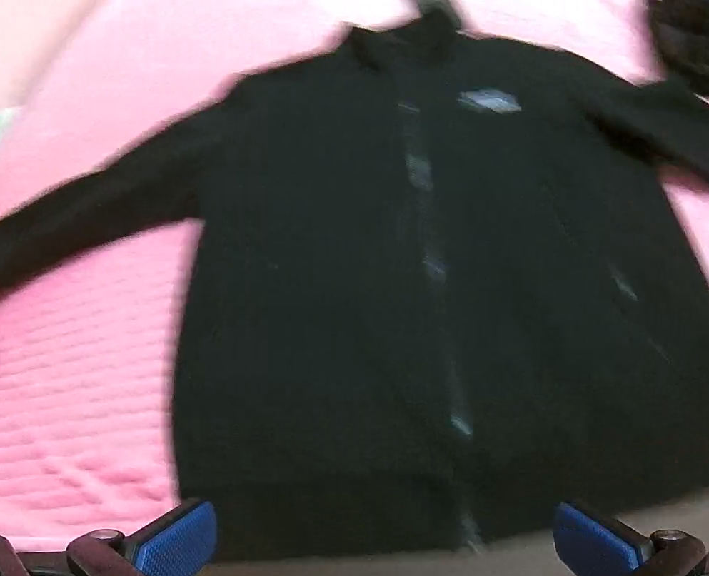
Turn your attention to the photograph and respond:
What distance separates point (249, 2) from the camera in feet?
2.92

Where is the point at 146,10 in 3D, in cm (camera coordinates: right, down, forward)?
(-44.9, -61.6, 97.6)

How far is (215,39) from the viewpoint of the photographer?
32.37 inches

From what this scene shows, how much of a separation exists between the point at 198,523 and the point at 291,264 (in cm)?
41.2

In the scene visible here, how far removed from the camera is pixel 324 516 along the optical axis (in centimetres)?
37.9

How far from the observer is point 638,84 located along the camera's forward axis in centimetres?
59.2

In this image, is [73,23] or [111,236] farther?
[73,23]

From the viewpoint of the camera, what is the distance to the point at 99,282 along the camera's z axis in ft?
1.85

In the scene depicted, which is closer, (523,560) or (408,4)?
(523,560)

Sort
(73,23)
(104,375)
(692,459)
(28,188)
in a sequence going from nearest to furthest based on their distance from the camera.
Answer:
1. (692,459)
2. (104,375)
3. (28,188)
4. (73,23)

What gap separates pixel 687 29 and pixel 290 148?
1.893 feet

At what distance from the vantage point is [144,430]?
1.493 feet

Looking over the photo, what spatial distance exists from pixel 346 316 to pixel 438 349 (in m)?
0.09

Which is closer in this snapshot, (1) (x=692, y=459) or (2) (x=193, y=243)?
(1) (x=692, y=459)

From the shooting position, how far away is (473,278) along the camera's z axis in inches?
18.61

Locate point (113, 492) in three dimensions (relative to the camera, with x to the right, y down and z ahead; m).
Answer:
(-0.226, 0.182, 0.428)

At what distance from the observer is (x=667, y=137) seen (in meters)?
0.53

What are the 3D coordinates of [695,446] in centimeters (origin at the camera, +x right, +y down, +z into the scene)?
(28.2, 12.2, 35.7)

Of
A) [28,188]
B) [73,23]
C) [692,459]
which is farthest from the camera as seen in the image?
[73,23]

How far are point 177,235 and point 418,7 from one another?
533 mm

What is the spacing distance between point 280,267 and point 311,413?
15.4cm

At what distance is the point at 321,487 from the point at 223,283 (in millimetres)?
224

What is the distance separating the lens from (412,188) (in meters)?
0.54
